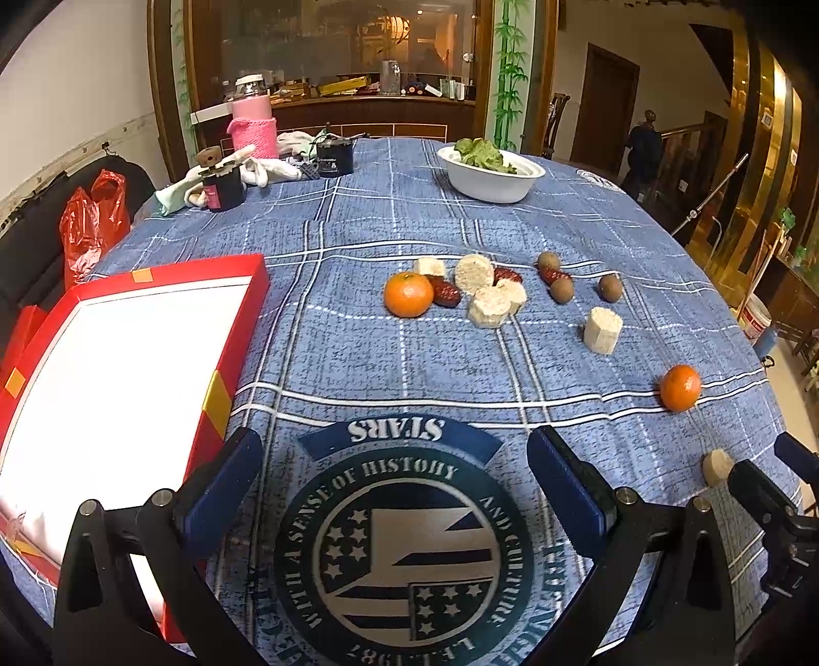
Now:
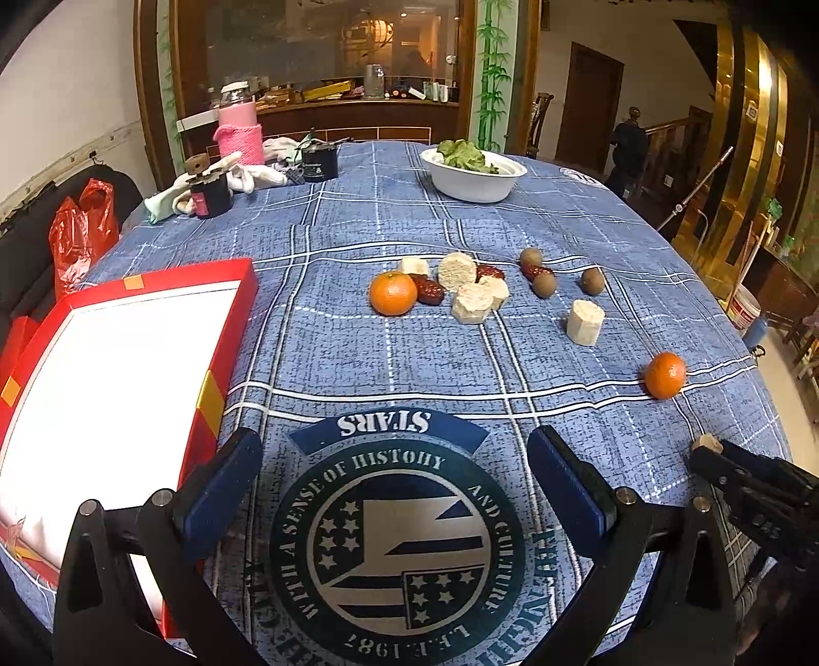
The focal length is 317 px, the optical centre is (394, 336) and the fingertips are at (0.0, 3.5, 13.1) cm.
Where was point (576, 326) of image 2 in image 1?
[593, 334]
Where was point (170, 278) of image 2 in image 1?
[179, 272]
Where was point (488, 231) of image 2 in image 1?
[506, 233]
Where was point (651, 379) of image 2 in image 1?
[667, 391]
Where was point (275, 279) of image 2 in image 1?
[287, 276]
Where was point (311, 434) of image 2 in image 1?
[320, 439]
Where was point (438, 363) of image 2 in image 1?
[453, 368]
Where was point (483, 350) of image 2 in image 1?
[499, 356]
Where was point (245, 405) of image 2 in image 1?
[253, 407]
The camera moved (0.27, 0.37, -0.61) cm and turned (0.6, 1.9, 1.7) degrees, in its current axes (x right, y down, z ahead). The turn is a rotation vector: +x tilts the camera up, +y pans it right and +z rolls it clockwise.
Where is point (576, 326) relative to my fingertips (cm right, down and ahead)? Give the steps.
Same point in image 1: (593, 334)
Lens distortion: too large to triangulate
Depth ~ 20.6 cm
Right of the camera ~ 13.5 cm
Down from the camera ~ -0.7 cm
From the fingertips = (right, down, depth) - fingertips = (13.5, -0.7, 20.6) - (0.0, 3.5, 13.1) = (13.5, -4.2, 7.5) cm
Between the fingers? no
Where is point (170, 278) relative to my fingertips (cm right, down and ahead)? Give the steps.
Same point in image 1: (179, 272)
Lens distortion: too large to triangulate
Depth ~ 22.9 cm
Right of the camera ~ -20.1 cm
Down from the camera ~ -5.2 cm
From the fingertips = (right, down, depth) - fingertips = (-20.1, -5.2, 22.9) - (0.0, 3.5, 13.1) = (-20.1, -8.7, 9.8) cm
Between the fingers? no
